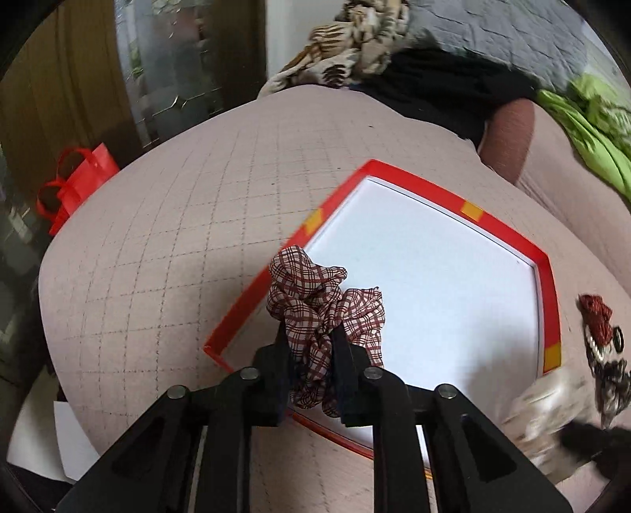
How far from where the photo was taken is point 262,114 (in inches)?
16.64

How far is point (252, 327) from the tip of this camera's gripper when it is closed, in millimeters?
47

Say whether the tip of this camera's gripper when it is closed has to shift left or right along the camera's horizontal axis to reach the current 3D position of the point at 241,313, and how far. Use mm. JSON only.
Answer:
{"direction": "left", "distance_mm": 45}

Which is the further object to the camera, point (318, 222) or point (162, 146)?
point (162, 146)

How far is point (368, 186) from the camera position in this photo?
10.33 inches

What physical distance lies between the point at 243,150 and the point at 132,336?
286 mm

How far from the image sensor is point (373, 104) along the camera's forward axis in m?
0.462

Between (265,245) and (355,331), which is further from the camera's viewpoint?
(265,245)

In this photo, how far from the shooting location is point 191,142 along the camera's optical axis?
35.2cm

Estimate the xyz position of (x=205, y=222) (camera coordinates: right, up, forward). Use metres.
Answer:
(-0.108, 0.043, 0.225)

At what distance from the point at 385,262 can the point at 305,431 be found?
0.141m

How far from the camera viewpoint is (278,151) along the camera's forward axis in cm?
31.9

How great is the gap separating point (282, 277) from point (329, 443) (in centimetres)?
10.4

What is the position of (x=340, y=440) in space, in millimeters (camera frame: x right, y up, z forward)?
(15, -94, 106)

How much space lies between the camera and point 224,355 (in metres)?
0.141

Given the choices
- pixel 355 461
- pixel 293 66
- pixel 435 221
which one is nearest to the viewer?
pixel 355 461

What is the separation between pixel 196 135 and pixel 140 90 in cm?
42.5

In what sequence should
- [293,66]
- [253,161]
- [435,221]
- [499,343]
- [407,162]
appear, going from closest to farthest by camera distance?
1. [499,343]
2. [435,221]
3. [253,161]
4. [407,162]
5. [293,66]

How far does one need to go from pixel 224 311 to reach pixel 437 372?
158 mm

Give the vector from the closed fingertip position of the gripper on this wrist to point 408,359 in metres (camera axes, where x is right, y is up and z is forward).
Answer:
(0.064, -0.028, 0.016)

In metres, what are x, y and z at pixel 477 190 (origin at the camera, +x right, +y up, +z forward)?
(0.262, 0.119, 0.311)

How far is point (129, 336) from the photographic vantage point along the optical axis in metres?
0.148

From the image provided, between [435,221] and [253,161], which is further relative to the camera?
[253,161]

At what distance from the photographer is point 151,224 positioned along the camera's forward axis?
0.734 feet

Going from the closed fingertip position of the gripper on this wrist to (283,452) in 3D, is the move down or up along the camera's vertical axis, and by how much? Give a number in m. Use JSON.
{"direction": "down", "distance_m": 0.077}

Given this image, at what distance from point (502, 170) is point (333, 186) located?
17.09 inches

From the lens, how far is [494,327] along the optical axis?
16.4 centimetres
